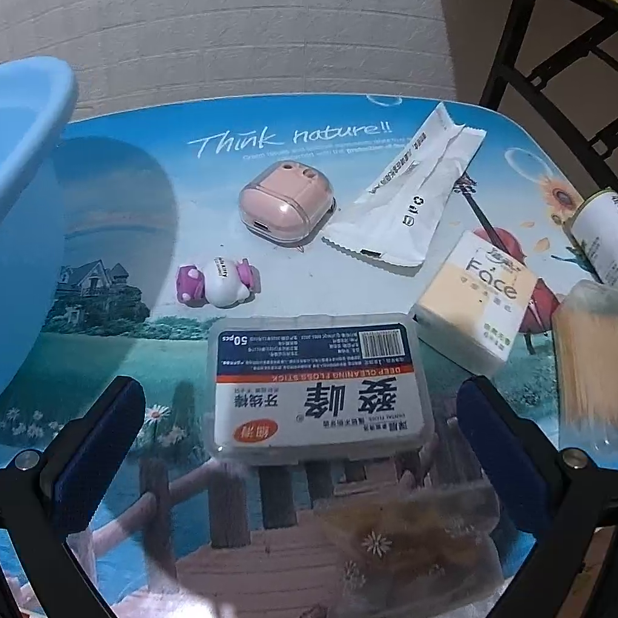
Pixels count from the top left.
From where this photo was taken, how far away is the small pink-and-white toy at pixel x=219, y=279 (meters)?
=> 0.158 meters
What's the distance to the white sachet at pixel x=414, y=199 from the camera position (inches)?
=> 7.7 inches
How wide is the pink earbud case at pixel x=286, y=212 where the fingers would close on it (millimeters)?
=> 47 millimeters
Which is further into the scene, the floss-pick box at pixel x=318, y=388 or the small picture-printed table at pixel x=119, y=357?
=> The small picture-printed table
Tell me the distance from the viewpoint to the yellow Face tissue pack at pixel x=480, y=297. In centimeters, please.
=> 15.0 centimeters
